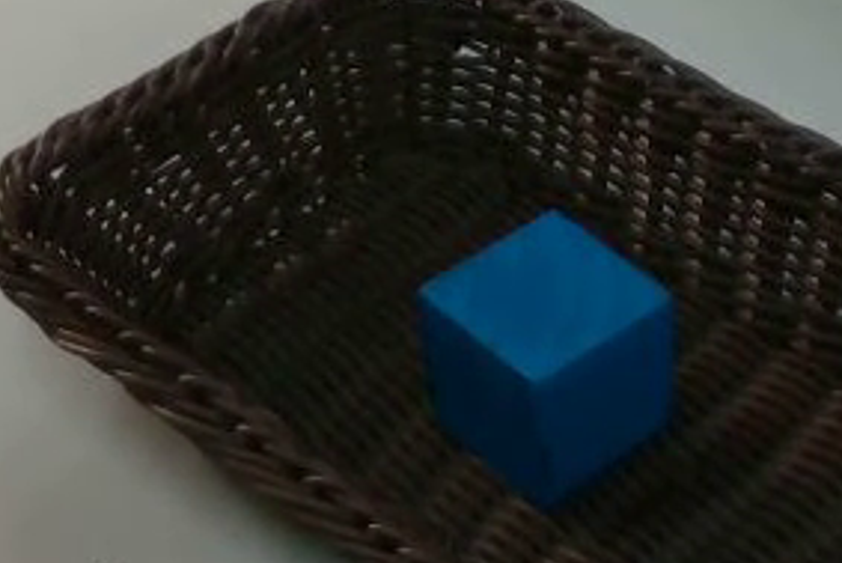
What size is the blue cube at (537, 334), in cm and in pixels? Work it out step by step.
Actual size ≈ 6.9 cm
Edge pixels: (484, 249), (619, 462)
Size in pixels = √((619 - 484)² + (462 - 249)²) = 252 px
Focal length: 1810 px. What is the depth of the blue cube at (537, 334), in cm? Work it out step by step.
Distance = focal length · actual size / size in pixels = 1810 · 6.9 / 252 = 49.6 cm
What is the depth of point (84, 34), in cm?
67.2
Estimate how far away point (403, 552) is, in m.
0.42
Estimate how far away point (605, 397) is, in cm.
48.1
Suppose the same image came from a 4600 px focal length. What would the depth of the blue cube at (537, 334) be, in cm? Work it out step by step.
Distance = focal length · actual size / size in pixels = 4600 · 6.9 / 252 = 126.0 cm
